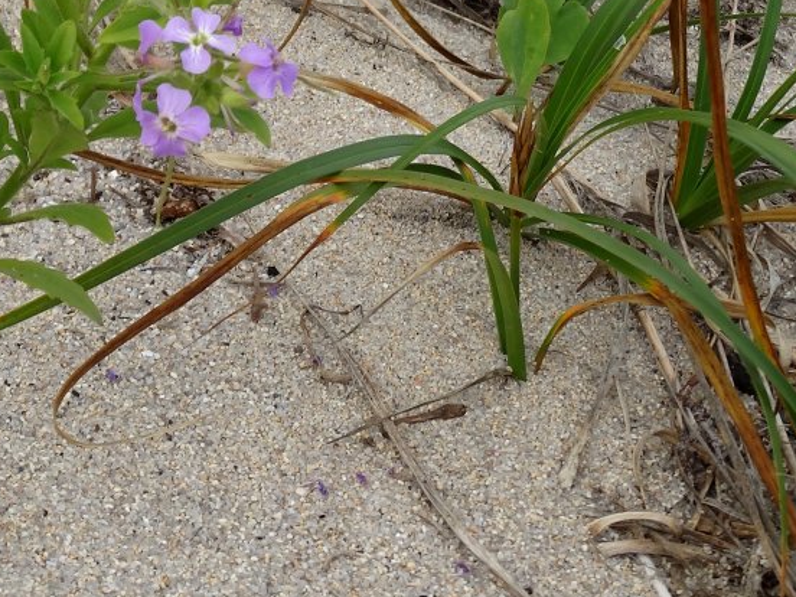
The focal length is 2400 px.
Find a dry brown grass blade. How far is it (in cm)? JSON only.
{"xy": [191, 296], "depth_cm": 56.3}
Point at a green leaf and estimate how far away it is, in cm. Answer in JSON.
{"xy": [43, 281], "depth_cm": 51.4}
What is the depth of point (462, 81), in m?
0.69
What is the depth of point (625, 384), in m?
0.61
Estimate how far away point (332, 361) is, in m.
0.60
